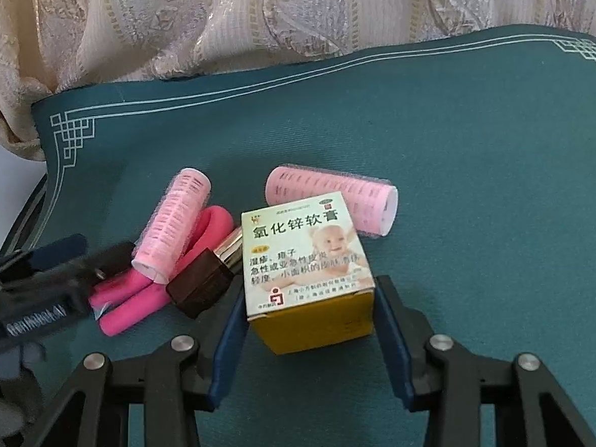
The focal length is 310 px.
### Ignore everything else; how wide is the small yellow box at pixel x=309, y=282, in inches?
The breadth of the small yellow box at pixel x=309, y=282 is about 1.7 in.

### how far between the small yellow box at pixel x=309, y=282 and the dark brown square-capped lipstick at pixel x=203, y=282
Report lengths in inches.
Straight-line distance, the small yellow box at pixel x=309, y=282 to the dark brown square-capped lipstick at pixel x=203, y=282: 3.0 in.

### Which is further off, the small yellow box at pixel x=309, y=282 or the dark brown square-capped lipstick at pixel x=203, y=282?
Comparing the small yellow box at pixel x=309, y=282 with the dark brown square-capped lipstick at pixel x=203, y=282, the object at greater depth is the dark brown square-capped lipstick.

